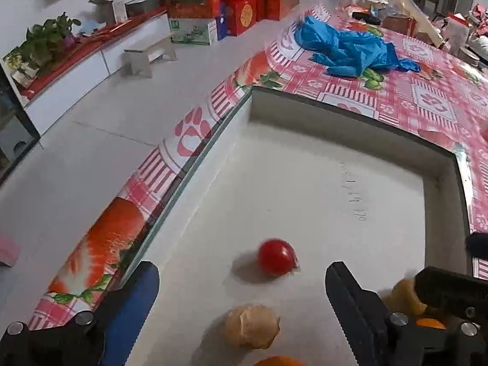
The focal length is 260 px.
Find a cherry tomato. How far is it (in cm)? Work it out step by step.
Position in the image: (276, 254)
Endpoints: (259, 262), (294, 251)
Size in pixels = sqrt((294 - 259)^2 + (262 - 251)^2) = 37 px
Physical size: about 2.2 cm
Distance from the camera = focal length * physical size / size in pixels = 260 * 2.2 / 37 = 15.5 cm
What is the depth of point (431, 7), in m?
2.45
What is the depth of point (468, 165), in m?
0.22
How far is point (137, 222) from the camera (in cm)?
17.6
